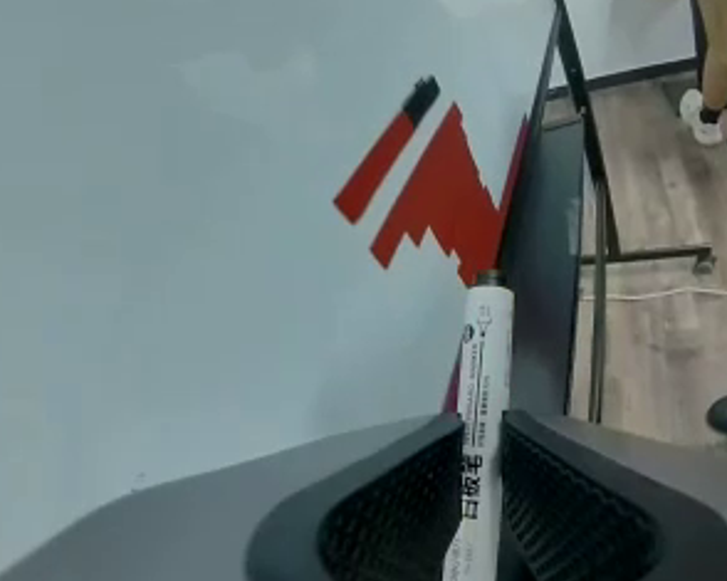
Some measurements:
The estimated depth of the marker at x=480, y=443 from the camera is 0.109 m.
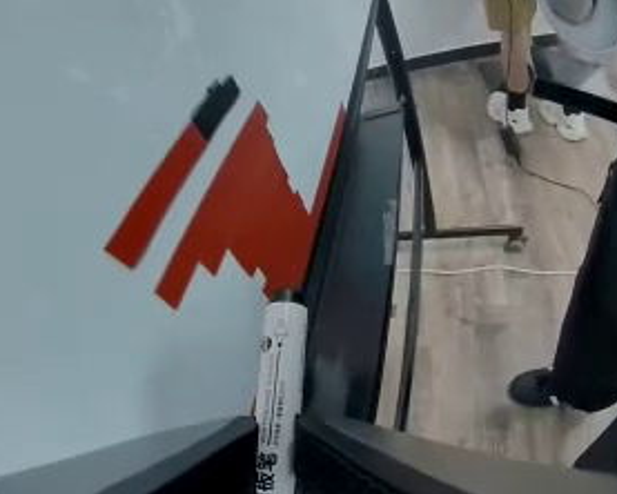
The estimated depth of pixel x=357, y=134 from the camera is 0.270 m.
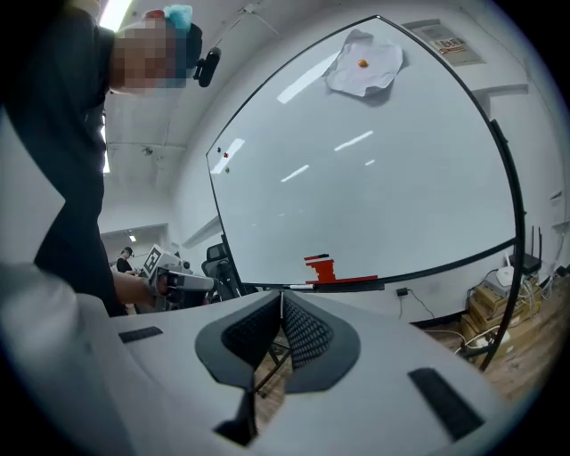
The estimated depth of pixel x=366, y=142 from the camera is 0.299 m.
